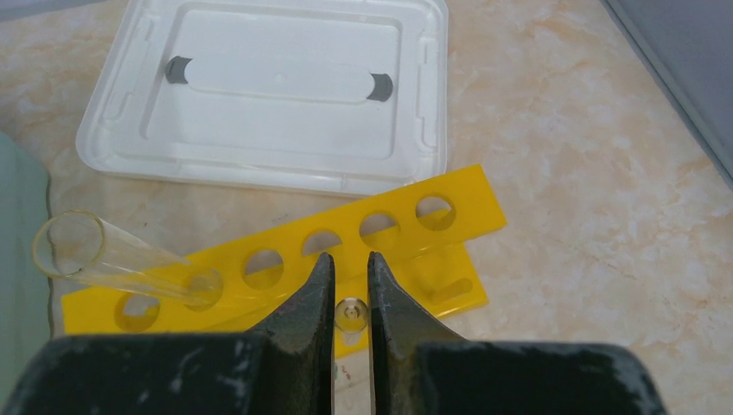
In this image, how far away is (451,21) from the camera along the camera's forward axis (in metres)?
0.364

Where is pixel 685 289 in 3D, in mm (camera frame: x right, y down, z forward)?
(244, 61, 283)

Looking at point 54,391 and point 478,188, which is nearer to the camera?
point 54,391

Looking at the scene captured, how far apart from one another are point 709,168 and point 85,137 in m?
0.521

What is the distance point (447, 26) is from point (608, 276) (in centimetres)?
26.1

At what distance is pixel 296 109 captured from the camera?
0.322 meters

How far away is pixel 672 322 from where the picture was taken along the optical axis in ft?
0.900

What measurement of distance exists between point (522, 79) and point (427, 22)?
105mm

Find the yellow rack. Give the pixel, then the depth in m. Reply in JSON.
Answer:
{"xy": [406, 223], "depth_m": 0.199}

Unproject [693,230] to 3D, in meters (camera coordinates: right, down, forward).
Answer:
(0.264, 0.017, 0.299)

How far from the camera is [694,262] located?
0.951ft

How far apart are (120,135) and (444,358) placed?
13.72 inches

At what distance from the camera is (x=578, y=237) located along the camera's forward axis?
29.4cm

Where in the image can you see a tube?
(350, 313)

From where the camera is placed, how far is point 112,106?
1.017 feet

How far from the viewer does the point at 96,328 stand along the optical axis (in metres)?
0.179

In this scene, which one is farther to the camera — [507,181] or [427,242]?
[507,181]

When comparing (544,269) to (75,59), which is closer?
(544,269)

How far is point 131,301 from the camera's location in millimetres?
188
